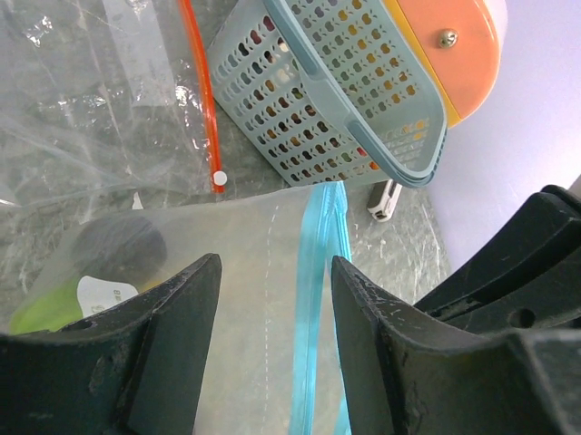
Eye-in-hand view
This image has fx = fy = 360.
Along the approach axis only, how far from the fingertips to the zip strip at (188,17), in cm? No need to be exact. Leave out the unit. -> 31
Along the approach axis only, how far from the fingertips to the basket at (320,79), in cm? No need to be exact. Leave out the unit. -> 23
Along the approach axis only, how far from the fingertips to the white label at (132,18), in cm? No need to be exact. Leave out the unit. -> 34
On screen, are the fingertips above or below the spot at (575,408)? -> above
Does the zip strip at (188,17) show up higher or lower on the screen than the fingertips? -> higher
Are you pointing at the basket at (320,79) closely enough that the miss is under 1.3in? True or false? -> false
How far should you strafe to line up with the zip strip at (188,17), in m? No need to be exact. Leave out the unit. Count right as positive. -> -0.11
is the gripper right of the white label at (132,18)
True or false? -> true
